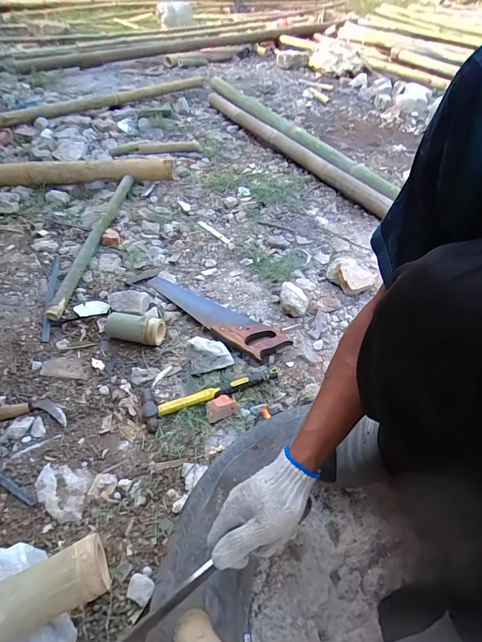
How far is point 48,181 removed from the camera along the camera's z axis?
55.08 inches

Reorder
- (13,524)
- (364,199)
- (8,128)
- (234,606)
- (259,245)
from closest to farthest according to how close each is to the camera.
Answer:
(234,606) → (13,524) → (259,245) → (364,199) → (8,128)

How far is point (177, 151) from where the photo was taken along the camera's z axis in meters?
1.696

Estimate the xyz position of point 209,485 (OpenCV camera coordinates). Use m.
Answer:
(-0.046, 0.240, 0.519)

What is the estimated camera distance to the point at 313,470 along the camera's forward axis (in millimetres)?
424

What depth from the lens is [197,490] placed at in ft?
1.682

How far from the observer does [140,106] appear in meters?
2.003

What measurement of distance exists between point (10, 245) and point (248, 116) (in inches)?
57.86

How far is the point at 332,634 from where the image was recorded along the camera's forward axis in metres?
0.427

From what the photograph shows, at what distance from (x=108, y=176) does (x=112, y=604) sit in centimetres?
138.1

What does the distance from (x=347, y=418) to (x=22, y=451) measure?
2.092 feet

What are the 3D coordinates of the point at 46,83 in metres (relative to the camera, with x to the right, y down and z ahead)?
(-1.233, -1.503, 2.247)

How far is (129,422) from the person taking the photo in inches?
30.05

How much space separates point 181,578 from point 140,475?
28.7 centimetres

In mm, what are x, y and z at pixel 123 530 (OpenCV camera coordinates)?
(-206, 368, 624)

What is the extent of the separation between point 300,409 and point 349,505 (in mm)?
160

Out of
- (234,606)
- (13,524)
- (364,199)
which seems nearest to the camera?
(234,606)

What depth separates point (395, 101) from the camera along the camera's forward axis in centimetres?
225.6

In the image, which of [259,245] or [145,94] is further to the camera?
[145,94]

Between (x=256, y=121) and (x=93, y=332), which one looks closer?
(x=93, y=332)

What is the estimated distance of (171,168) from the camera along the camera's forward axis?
1.514m

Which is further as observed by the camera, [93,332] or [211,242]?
[211,242]

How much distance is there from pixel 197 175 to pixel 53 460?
1268 mm
